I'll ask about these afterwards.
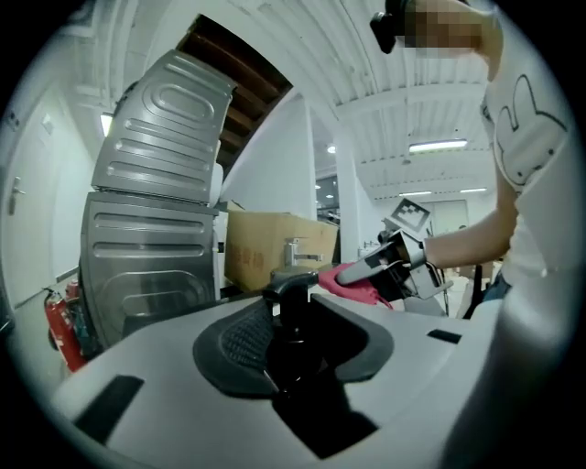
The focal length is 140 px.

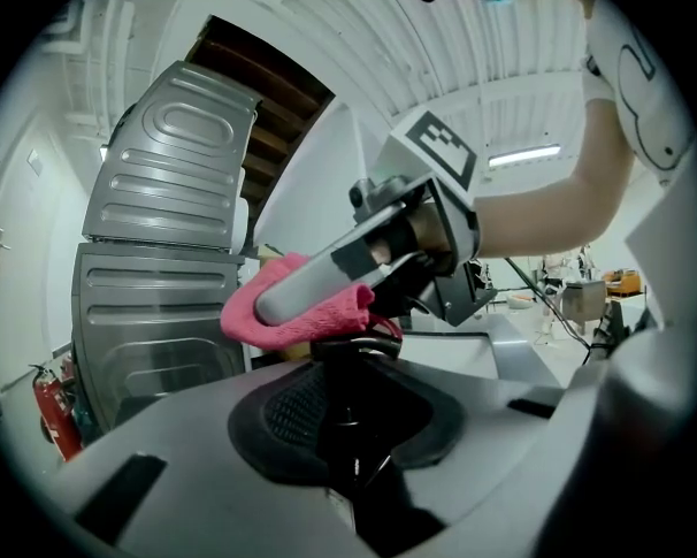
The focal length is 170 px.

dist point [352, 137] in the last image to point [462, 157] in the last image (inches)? approximately 62 inches
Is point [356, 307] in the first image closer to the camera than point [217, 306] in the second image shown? yes
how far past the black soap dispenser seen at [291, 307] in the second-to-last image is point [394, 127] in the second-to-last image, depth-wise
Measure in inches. approximately 65 inches
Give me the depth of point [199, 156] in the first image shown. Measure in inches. approximately 20 inches
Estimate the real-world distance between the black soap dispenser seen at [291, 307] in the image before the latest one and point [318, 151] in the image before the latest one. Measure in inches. approximately 134 inches
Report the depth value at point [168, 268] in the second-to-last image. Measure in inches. approximately 16 inches
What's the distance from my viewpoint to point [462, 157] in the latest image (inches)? approximately 4 inches
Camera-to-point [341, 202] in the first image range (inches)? approximately 73 inches
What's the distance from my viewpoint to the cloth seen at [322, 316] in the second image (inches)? approximately 4 inches
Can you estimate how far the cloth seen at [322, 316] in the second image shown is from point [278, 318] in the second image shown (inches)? approximately 1 inch
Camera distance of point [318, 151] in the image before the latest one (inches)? approximately 114 inches
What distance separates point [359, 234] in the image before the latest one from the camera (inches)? approximately 68 inches
